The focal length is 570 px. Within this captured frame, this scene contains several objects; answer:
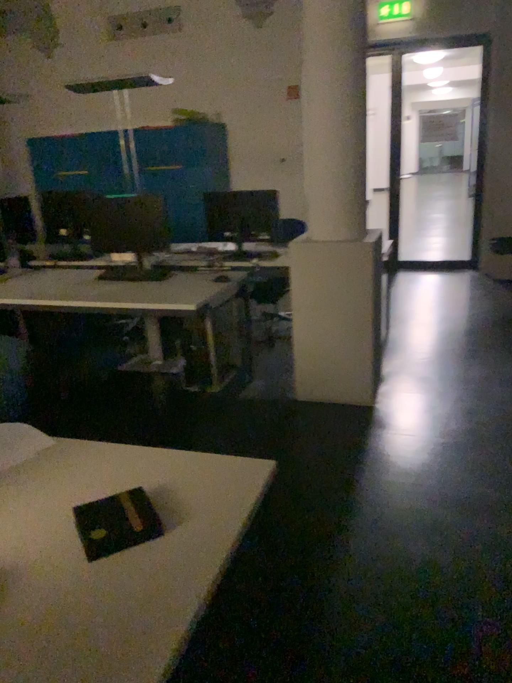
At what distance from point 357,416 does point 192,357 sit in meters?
1.01

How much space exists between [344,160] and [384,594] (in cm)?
216

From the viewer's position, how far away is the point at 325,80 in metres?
2.90

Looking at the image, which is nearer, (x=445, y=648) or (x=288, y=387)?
(x=445, y=648)

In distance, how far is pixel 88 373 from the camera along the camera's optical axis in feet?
13.3

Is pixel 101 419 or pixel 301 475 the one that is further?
pixel 101 419

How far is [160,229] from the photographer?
11.7ft

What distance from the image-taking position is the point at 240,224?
3977 mm

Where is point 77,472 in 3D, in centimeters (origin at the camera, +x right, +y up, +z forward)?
(-44, -34, 140)

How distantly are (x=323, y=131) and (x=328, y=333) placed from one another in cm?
110

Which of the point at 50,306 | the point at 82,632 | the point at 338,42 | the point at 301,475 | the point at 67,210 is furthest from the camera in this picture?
the point at 67,210

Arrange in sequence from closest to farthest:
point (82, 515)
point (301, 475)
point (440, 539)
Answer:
point (82, 515) → point (440, 539) → point (301, 475)

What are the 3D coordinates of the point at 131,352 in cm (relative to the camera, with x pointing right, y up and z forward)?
(-95, -14, 437)

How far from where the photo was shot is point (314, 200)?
3123 mm

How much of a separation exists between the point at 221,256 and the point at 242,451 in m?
1.60

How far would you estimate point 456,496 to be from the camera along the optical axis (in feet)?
7.96

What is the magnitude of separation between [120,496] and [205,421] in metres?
2.02

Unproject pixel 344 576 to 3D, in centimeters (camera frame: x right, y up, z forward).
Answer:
(31, -85, 201)

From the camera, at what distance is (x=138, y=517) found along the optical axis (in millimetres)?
1164

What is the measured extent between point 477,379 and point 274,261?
151 cm

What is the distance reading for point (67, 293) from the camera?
131 inches

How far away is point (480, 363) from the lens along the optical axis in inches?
150
